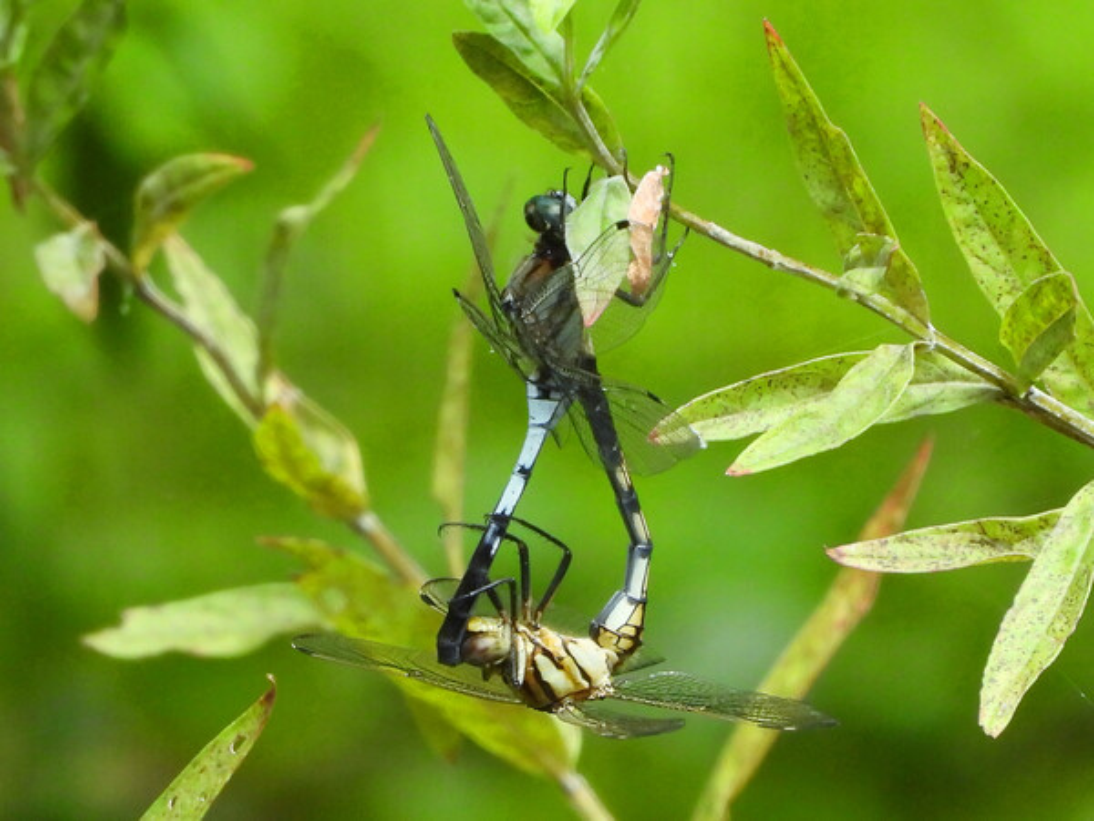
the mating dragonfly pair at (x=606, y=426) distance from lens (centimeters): 29.1
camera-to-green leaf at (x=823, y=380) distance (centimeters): 26.3
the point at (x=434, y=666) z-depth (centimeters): 31.0
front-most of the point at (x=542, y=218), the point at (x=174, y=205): point at (x=542, y=218)
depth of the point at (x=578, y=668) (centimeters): 31.6
